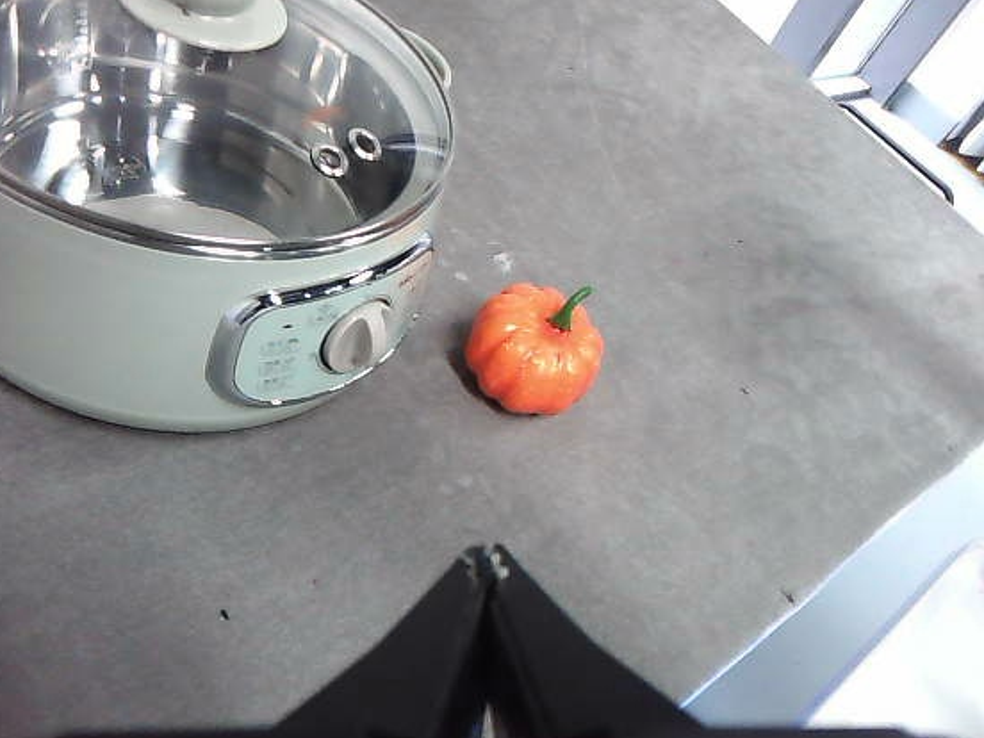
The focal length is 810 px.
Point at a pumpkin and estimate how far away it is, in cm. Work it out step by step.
Location: (533, 350)
Opposite edges: (466, 345), (601, 353)
Apparent size = √((601 - 466)² + (353 - 345)²) = 135 px
Physical size ≈ 8.3 cm
Distance = focal length × physical size / apparent size = 810 × 8.3 / 135 = 49.8 cm
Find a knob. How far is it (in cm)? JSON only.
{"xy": [355, 344], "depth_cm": 38.2}
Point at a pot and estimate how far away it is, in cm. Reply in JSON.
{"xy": [173, 184], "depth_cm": 48.4}
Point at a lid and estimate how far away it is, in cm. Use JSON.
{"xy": [157, 136], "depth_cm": 45.7}
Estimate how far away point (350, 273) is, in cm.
34.9
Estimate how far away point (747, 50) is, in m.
0.952
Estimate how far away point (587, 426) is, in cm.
50.5
